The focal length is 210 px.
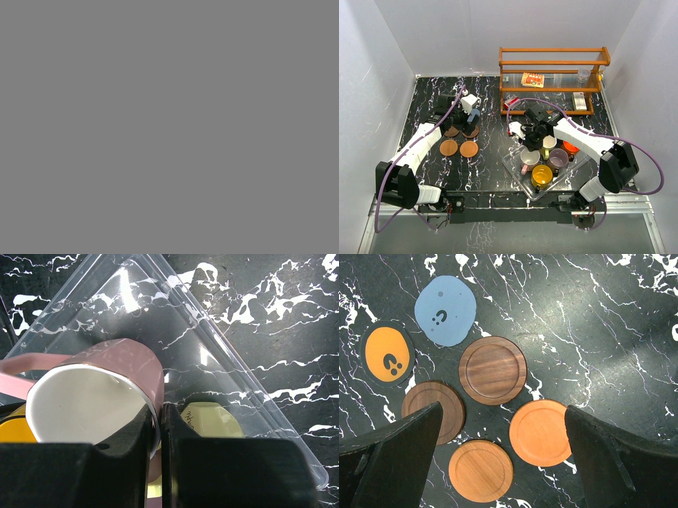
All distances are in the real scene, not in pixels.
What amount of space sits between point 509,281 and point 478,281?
0.04 m

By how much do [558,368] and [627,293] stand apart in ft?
0.40

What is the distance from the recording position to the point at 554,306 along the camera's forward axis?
0.846 ft

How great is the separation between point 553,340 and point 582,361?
45mm

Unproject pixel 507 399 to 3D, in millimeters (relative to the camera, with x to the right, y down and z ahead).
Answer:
(3, 22, 270)

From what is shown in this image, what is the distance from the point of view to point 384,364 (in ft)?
0.94

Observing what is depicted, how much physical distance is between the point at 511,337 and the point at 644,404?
0.619ft

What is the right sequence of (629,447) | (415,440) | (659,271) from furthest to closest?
(659,271) > (415,440) > (629,447)

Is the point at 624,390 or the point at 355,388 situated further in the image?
the point at 355,388

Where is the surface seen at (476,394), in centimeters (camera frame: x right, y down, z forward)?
(-3.7, 1.7, 27.3)

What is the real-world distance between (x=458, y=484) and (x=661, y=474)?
281mm

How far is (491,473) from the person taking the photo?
283 mm

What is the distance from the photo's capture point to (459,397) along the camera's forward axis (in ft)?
0.92

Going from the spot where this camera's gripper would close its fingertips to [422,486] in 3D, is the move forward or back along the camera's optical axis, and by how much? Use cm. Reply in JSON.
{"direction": "back", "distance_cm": 3.2}

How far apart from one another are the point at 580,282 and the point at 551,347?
0.281 feet

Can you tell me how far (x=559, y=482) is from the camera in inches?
11.04

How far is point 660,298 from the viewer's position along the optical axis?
245mm

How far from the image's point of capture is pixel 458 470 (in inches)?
11.30

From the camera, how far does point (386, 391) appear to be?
0.960ft

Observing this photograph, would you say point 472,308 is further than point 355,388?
No

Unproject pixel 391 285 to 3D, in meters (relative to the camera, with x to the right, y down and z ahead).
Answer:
(-0.153, -0.131, 0.276)

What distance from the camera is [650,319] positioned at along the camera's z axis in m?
0.25

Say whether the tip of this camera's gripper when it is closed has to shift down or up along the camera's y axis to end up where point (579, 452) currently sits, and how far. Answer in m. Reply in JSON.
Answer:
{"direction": "down", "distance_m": 0.021}

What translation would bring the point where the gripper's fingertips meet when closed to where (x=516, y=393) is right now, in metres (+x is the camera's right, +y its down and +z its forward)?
(0.017, -0.005, 0.118)

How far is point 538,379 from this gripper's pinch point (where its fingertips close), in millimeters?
130

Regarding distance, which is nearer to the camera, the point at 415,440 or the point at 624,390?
the point at 415,440

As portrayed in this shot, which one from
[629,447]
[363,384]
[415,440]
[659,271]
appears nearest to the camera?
[629,447]
